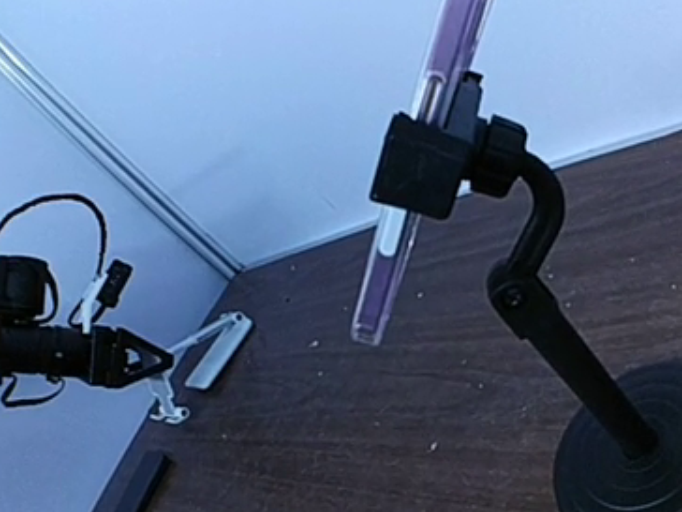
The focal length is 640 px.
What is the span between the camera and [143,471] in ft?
2.40

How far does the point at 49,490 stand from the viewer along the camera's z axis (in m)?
0.81

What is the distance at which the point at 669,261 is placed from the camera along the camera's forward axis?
37.7 cm

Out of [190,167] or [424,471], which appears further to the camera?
[190,167]

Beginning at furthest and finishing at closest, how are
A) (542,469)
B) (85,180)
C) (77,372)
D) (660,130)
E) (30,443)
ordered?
(85,180) → (30,443) → (77,372) → (660,130) → (542,469)

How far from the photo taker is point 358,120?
690 millimetres

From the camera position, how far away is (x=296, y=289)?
78.8 cm

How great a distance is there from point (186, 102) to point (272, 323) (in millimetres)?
310

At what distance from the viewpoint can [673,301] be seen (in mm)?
353

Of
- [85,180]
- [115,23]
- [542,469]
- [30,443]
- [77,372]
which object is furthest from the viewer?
[85,180]

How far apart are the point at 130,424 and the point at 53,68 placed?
551mm

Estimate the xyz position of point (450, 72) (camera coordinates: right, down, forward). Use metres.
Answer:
(0.030, -0.052, 0.172)

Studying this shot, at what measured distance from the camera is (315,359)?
2.064 feet

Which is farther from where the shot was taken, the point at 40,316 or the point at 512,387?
the point at 40,316

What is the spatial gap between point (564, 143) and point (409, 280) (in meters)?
0.20

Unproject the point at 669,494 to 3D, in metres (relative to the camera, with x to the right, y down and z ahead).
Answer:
(0.150, 0.109, 0.252)

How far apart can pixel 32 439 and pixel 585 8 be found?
33.90 inches

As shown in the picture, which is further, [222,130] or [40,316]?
[222,130]

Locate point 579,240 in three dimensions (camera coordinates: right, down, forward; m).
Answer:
(0.180, -0.013, 0.459)

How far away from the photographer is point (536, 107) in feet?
1.84

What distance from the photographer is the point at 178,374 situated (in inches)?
35.26

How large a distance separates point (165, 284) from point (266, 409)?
1.439ft

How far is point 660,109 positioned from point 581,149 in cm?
9.1
